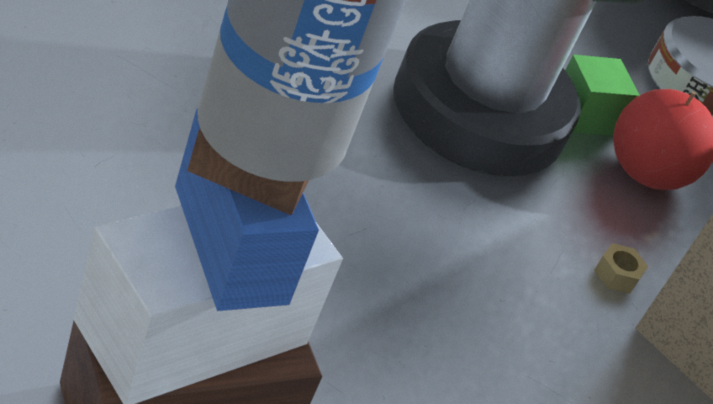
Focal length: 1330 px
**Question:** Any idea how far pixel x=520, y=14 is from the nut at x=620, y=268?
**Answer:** About 6.6 inches

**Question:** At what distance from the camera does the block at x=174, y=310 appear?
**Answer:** About 20.9 inches

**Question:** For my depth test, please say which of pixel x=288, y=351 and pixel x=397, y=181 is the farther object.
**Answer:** Pixel x=397, y=181

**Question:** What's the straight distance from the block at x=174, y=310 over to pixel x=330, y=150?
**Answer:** About 3.8 inches

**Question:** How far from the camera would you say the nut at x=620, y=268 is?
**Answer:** About 32.0 inches

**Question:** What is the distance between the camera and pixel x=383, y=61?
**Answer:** About 35.1 inches

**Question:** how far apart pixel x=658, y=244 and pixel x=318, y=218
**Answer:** About 8.9 inches

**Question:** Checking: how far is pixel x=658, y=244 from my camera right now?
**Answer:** About 33.1 inches

